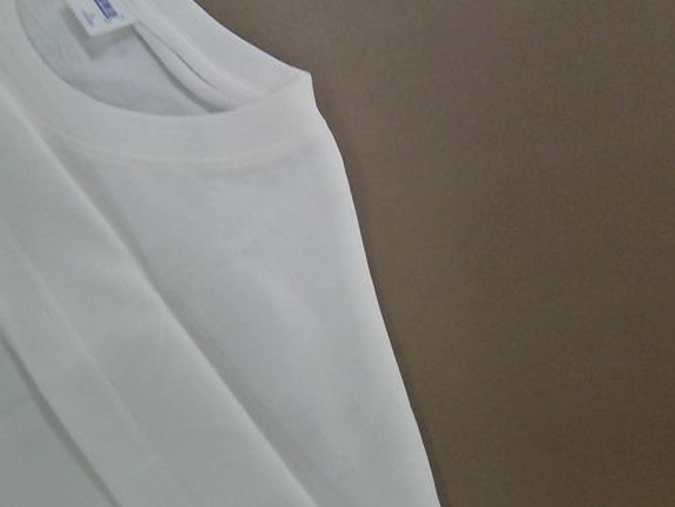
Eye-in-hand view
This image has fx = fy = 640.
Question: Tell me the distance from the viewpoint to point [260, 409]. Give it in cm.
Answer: 25 cm

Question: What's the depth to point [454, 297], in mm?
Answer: 279 mm

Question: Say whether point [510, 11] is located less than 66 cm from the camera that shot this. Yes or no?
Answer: yes

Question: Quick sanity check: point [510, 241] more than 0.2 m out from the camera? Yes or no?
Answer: yes

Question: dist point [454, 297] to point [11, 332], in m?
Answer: 0.18 m

